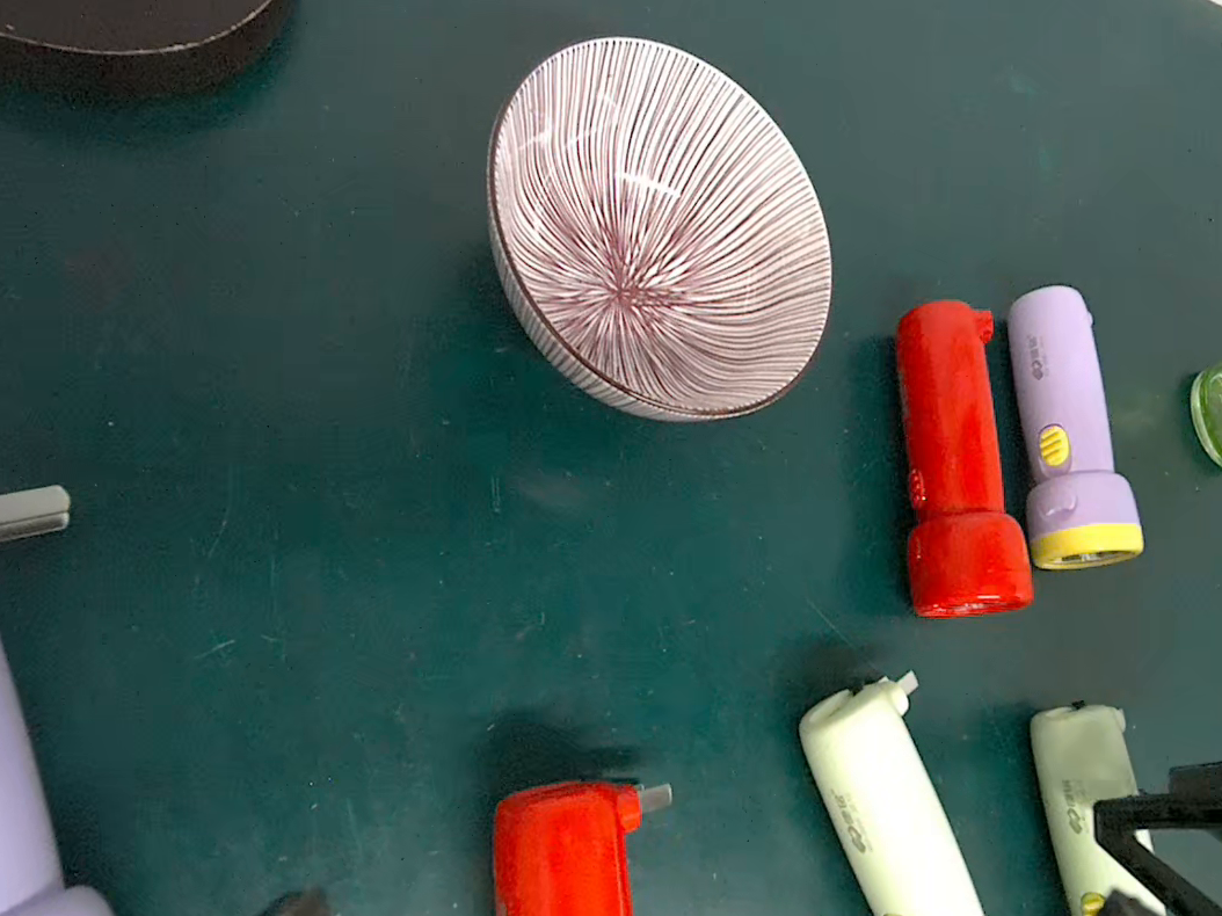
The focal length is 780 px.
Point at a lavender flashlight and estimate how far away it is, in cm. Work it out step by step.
Pixel: (1088, 531)
Endpoints: (1035, 290), (1090, 565)
Size in the image = √((1090 − 1035)² + (565 − 290)²) = 280 px
True size ≈ 12.1 cm
Distance from the camera = focal length × true size / size in the image = 780 × 12.1 / 280 = 33.7 cm
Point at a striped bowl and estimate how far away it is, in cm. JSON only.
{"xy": [654, 212], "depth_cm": 27.0}
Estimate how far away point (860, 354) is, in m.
0.33
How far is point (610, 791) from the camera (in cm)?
22.0
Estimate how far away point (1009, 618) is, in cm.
34.8
